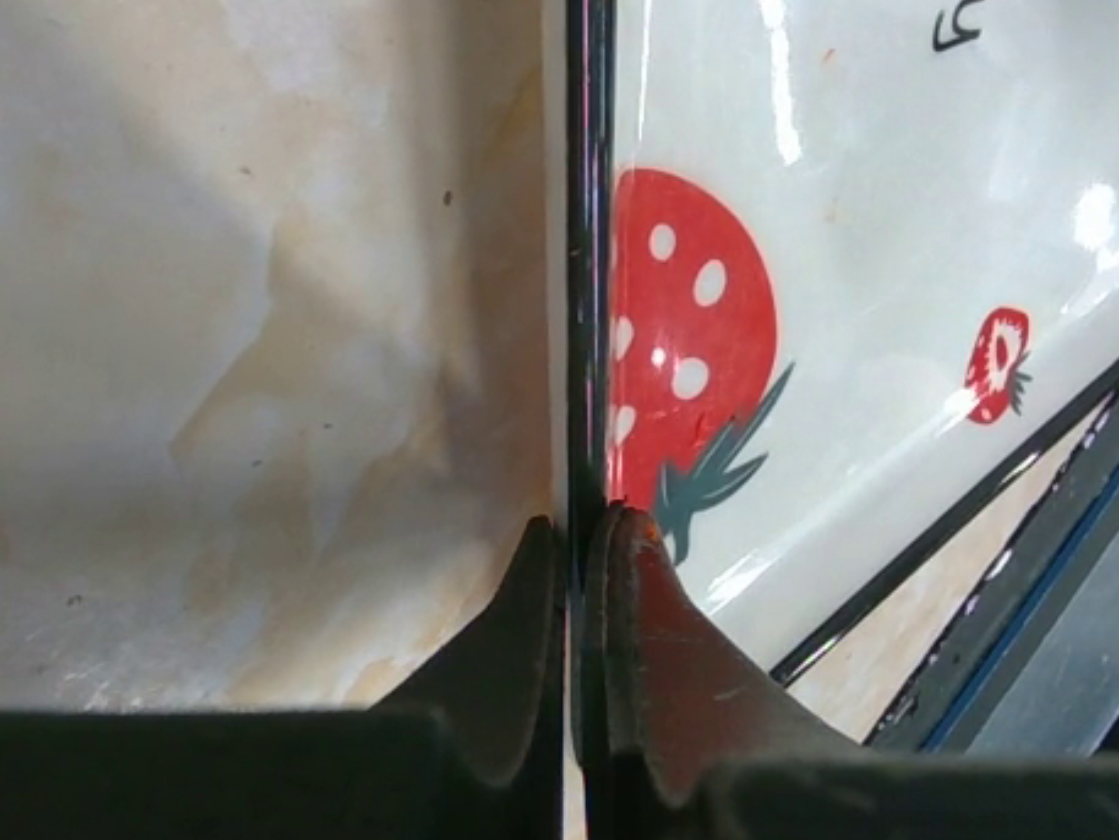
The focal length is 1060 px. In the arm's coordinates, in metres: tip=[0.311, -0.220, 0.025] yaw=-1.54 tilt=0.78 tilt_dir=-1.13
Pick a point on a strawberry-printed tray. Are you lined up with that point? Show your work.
Strawberry-printed tray: pixel (956, 11)
Going straight down, the gripper lands at: (529, 491)
Error right in the image ≈ 0.088 m
Error up in the image ≈ 0.056 m
Image right, in the arm's axes = (cos(yaw), sin(yaw)) = (cos(-1.54), sin(-1.54)) = (0.031, -1.000)
Image up, in the arm's axes = (-sin(yaw), cos(yaw)) = (1.000, 0.031)
Move = error right × image right + error up × image up = 0.088 × (0.031, -1.000) + 0.056 × (1.000, 0.031) = (0.059, -0.086) m
Target = tip + move = (0.311, -0.220) + (0.059, -0.086) = (0.370, -0.306) m
Distance to move = √(0.059² + (-0.086)²) = 0.104 m
Lined up (within 0.02 m)? 0.104 ≥ 0.02, so no
